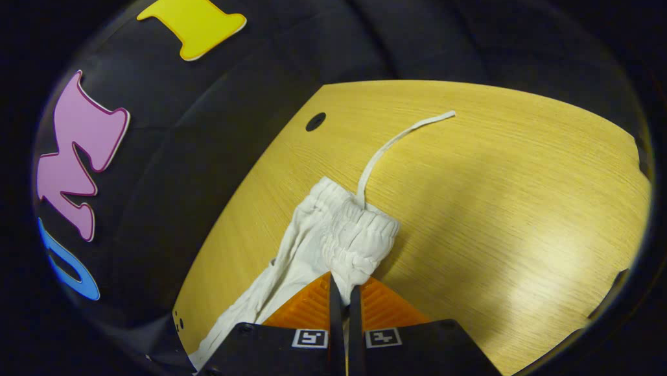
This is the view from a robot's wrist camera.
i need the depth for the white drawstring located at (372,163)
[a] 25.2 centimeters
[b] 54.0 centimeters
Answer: a
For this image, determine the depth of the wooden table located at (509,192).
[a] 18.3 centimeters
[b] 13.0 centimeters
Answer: b
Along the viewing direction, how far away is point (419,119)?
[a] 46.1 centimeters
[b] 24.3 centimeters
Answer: b
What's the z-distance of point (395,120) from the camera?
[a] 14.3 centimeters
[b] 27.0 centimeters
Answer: b
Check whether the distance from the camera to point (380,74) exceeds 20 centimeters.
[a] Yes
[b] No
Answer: a
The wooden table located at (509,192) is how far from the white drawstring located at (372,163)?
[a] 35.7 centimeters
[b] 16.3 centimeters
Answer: b
